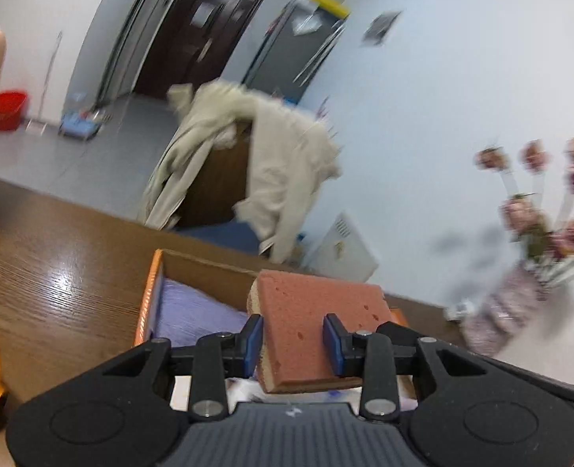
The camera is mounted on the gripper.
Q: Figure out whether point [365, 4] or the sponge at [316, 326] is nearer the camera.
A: The sponge at [316, 326].
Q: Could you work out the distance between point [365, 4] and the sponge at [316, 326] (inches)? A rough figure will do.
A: Around 114 inches.
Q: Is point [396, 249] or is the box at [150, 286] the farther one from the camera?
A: Point [396, 249].
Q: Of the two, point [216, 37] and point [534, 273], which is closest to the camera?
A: Point [534, 273].
